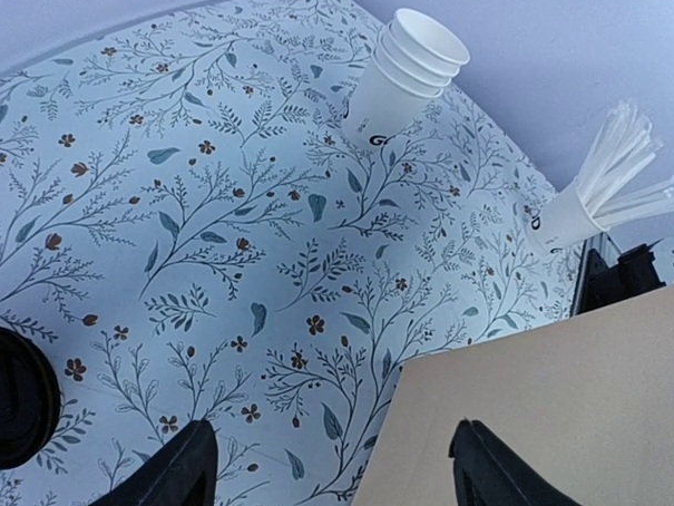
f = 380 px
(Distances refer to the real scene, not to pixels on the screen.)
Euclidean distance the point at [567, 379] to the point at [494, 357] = 7 centimeters
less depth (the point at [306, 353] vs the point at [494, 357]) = the point at [494, 357]
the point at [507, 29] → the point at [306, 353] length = 65 centimeters
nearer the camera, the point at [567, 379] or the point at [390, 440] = the point at [567, 379]
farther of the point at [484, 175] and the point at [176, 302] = the point at [484, 175]
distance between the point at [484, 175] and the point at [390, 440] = 41 centimeters
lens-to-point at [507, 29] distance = 57 centimeters
